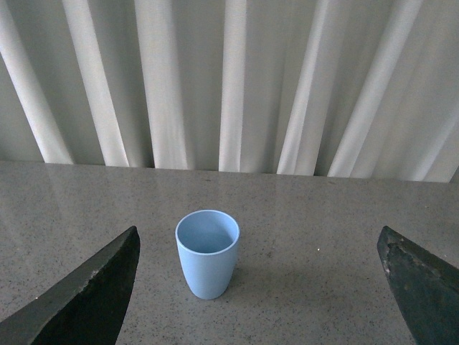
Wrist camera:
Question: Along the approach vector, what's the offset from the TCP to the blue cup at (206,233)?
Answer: 23.0 cm.

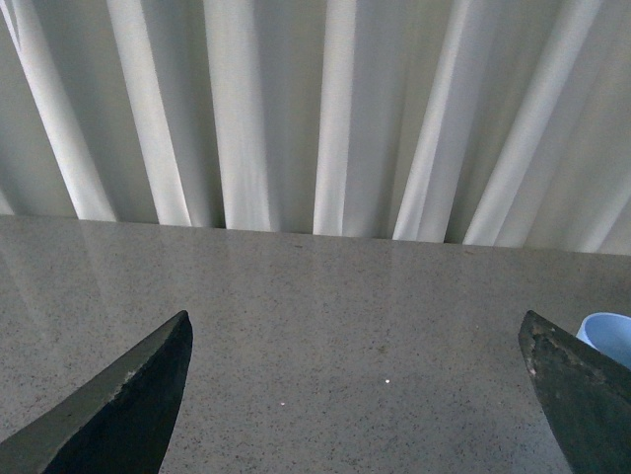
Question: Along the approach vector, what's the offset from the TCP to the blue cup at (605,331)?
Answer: 20.0 cm.

